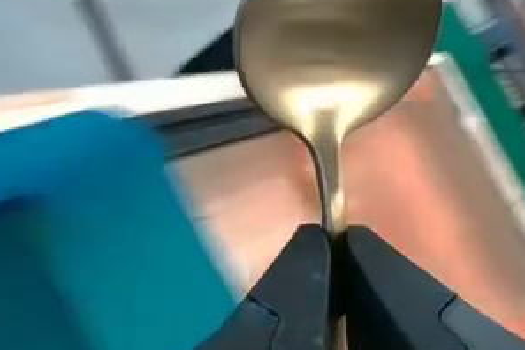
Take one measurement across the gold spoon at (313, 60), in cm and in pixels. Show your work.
Real span ≈ 3.7 cm
Endpoints: (236, 26), (399, 99)
Span in pixels = √((399 - 236)² + (99 - 26)²) = 179 px
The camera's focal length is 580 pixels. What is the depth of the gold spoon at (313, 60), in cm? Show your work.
Depth = focal length · real span / span in pixels = 580 · 3.7 / 179 = 12.0 cm
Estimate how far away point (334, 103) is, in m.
0.118
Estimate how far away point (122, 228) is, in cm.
19.6
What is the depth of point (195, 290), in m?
0.189
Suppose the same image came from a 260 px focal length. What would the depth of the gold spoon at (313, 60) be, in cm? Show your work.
Depth = focal length · real span / span in pixels = 260 · 3.7 / 179 = 5.4 cm
